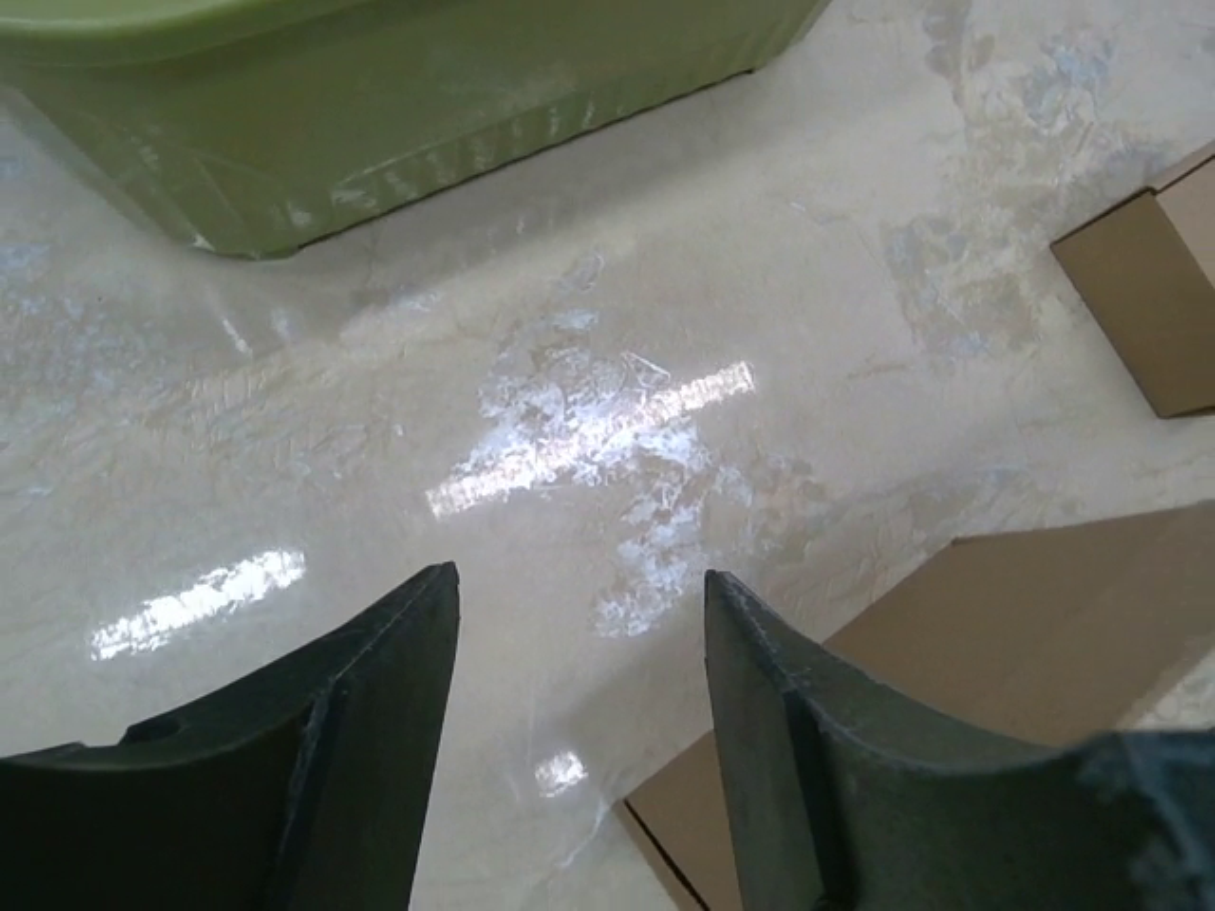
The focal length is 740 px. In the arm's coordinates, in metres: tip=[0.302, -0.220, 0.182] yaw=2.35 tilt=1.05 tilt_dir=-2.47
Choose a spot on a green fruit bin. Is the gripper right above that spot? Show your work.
Green fruit bin: at (255, 124)
Going straight down, the gripper lands at: (523, 597)
Offset right in the picture ≈ -0.085 m
Offset up in the picture ≈ 0.126 m
Picture right, in the arm's axes = (cos(yaw), sin(yaw)) = (cos(2.35), sin(2.35)) = (-0.703, 0.711)
Picture up, in the arm's axes = (-sin(yaw), cos(yaw)) = (-0.711, -0.703)
Move = offset right · picture right + offset up · picture up = -0.085 · (-0.703, 0.711) + 0.126 · (-0.711, -0.703) = (-0.030, -0.149) m
Goal = tip + move = (0.302, -0.220) + (-0.030, -0.149) = (0.272, -0.369) m
Distance to move = √((-0.030)² + (-0.149)²) = 0.152 m
Lined up (within 0.02 m)? 0.152 ≥ 0.02, so no
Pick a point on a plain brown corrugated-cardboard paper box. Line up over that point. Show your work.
Plain brown corrugated-cardboard paper box: at (1141, 260)
Going straight down, the gripper lands at: (523, 597)
Offset right in the picture ≈ 0.290 m
Offset up in the picture ≈ 0.159 m
Picture right, in the arm's axes = (cos(yaw), sin(yaw)) = (cos(2.35), sin(2.35)) = (-0.703, 0.711)
Picture up, in the arm's axes = (-sin(yaw), cos(yaw)) = (-0.711, -0.703)
Move = offset right · picture right + offset up · picture up = 0.290 · (-0.703, 0.711) + 0.159 · (-0.711, -0.703) = (-0.317, 0.094) m
Goal = tip + move = (0.302, -0.220) + (-0.317, 0.094) = (-0.015, -0.126) m
Distance to move = √((-0.317)² + 0.094²) = 0.331 m
Already lined up (within 0.02 m)? 0.331 ≥ 0.02, so no
